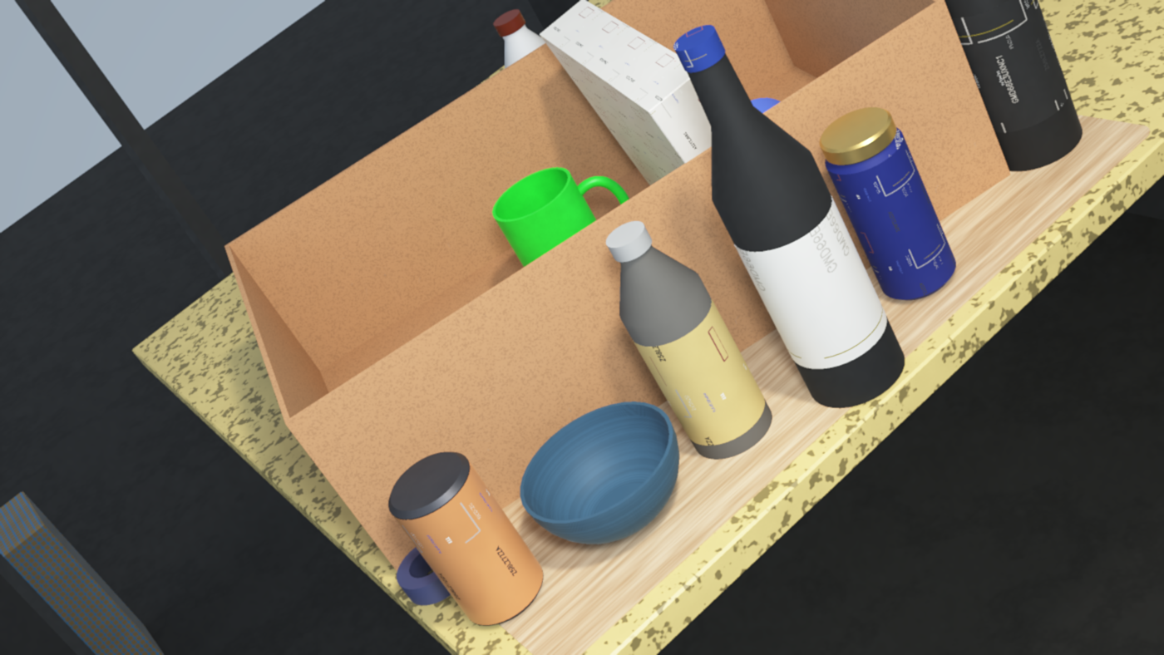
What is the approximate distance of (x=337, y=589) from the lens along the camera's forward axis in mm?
2647

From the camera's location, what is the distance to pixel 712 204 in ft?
3.828

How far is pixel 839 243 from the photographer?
3.437ft

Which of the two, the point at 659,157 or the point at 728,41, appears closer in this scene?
the point at 659,157

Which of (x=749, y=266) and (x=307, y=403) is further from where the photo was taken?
(x=307, y=403)

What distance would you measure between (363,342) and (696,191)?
51.6 cm

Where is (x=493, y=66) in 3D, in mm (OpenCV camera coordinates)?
(-256, -753, 4339)

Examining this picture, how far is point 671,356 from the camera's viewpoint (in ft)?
3.532

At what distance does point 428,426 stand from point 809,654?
1021mm

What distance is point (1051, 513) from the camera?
6.603 ft

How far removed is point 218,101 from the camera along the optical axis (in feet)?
17.599

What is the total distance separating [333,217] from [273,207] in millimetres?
2871

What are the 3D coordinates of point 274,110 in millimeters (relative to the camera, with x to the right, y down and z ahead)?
(-1019, -721, 4981)

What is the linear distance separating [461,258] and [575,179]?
5.64 inches

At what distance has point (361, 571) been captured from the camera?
265.7 cm

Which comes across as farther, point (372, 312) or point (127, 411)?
point (127, 411)

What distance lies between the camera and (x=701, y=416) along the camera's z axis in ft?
3.633
